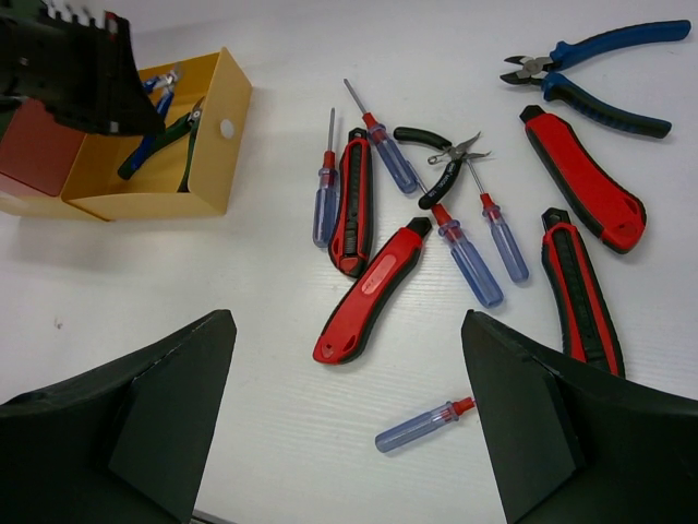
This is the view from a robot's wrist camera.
Would you mind estimating how wide the red utility knife @ column 614, row 215 is?
Approximately 1.3 inches.

Give an estimate of the distance between the red-and-black utility knife @ column 590, row 338 and the red utility knife @ column 614, row 215.
Approximately 3.8 inches.

Of the red-and-black utility knife @ column 590, row 338 and the green pliers @ column 185, row 126, which one is farther from the camera?
The green pliers.

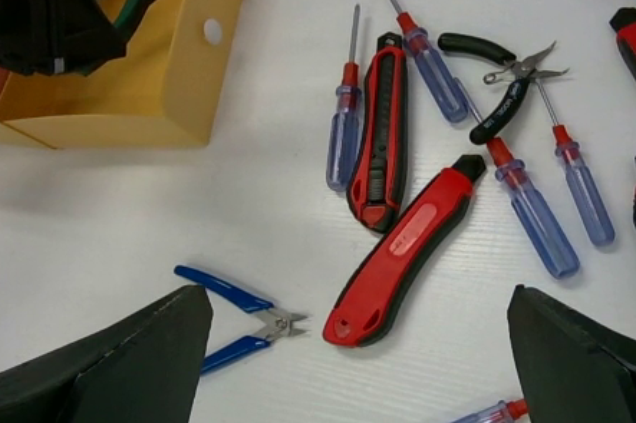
Give an estimate of the distance between the red utility knife @ column 365, row 311 and the blue-handled screwdriver @ column 346, row 122.
Approximately 5.6 inches.

Of the red utility knife @ column 365, row 311 and the blue-handled screwdriver @ column 346, row 122, which one is farther from the camera?
The blue-handled screwdriver.

